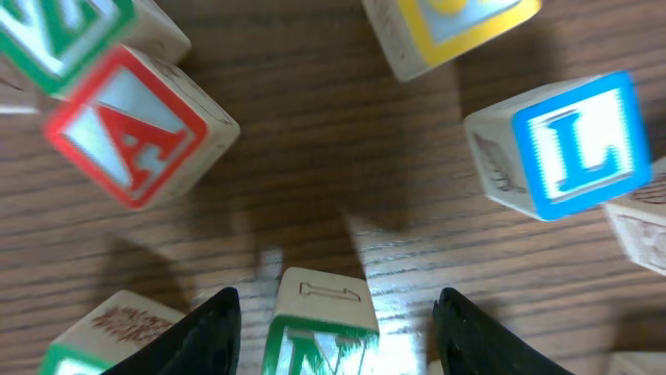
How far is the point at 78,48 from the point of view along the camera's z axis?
7.5 cm

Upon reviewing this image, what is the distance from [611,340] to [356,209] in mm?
110

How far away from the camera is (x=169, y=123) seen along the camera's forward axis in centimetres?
7.9

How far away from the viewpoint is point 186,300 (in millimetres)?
118

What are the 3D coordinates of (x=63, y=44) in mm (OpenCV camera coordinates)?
(-61, -32, 75)

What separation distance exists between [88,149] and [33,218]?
0.057 m

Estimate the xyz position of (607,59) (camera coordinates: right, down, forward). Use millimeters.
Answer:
(89, -42, 109)

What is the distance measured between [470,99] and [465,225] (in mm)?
42

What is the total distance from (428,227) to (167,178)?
82 mm

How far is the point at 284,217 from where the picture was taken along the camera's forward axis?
0.115m

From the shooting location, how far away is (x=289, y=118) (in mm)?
109

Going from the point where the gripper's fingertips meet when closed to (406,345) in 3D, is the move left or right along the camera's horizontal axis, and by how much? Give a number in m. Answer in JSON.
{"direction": "right", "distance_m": 0.027}

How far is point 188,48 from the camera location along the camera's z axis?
0.104m

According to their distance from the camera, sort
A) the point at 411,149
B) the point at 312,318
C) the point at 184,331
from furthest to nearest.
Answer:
the point at 411,149 > the point at 312,318 > the point at 184,331

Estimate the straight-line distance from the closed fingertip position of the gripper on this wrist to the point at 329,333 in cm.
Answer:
0.8

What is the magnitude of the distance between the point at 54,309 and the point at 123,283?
1.05 inches

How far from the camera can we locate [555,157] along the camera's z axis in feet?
0.274

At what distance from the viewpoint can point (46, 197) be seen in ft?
0.364

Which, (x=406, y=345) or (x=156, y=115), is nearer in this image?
(x=156, y=115)

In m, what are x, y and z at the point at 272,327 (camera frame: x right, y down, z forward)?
(-0.017, 0.037, 0.089)

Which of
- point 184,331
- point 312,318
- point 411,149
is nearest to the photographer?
point 184,331

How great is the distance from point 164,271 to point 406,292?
0.278ft

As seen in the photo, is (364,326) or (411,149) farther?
(411,149)

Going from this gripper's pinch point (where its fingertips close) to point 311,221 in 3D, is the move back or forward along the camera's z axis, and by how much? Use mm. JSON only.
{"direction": "forward", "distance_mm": 20}

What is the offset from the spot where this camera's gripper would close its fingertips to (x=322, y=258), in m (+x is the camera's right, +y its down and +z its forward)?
(-0.004, -0.009, 0.022)

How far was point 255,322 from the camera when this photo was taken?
12.1cm
